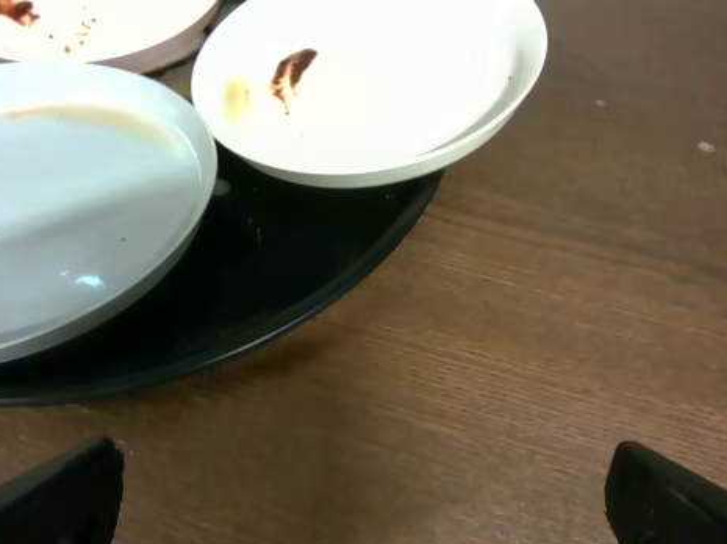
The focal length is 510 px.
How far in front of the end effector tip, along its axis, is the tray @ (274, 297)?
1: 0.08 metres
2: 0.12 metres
2

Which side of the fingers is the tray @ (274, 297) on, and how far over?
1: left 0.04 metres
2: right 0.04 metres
1

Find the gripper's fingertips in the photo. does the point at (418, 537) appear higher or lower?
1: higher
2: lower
2

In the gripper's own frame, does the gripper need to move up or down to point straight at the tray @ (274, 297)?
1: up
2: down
2

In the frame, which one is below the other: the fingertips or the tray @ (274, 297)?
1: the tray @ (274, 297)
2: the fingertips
2

